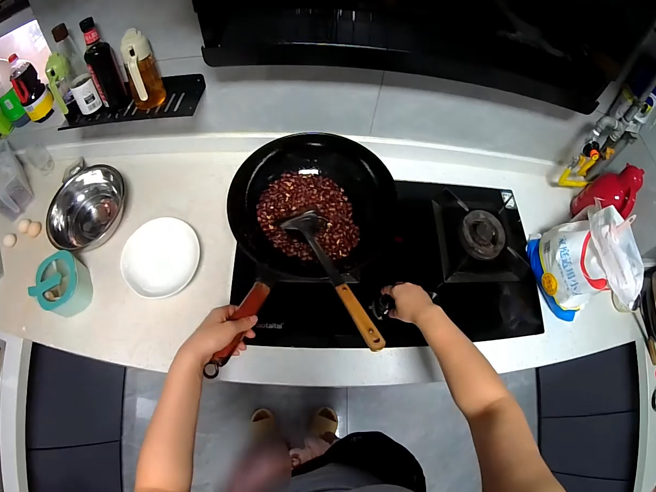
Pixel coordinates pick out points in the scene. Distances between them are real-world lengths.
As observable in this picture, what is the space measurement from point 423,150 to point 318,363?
64.0 cm

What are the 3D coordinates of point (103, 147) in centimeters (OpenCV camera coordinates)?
(-68.0, -29.4, 81.1)

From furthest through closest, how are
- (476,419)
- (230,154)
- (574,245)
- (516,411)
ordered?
(230,154), (574,245), (476,419), (516,411)

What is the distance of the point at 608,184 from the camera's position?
743 millimetres

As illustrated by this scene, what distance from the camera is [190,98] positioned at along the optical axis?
0.64 m

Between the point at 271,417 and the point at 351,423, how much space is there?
1.189 feet

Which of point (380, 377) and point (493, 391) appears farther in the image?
point (380, 377)

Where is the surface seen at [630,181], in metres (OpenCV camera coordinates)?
(0.913, -0.179, 0.672)

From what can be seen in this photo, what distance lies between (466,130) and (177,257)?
0.80 metres

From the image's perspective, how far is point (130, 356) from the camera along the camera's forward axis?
614 millimetres

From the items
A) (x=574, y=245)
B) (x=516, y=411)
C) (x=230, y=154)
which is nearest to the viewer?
(x=516, y=411)

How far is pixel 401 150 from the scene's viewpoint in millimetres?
885

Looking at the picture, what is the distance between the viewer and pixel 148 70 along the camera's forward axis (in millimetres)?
556

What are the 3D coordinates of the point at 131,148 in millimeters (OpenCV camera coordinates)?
(-571, -281, 819)

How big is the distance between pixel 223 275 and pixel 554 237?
79.5 centimetres

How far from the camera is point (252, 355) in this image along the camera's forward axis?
0.65 metres

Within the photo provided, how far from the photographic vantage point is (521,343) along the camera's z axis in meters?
0.72

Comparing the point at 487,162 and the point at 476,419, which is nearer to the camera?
the point at 476,419

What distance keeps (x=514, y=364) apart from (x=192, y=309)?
0.75m

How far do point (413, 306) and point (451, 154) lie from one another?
0.55 meters

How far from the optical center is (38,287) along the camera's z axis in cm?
56.5

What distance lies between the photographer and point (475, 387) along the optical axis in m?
0.40

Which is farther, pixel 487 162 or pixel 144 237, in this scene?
pixel 487 162
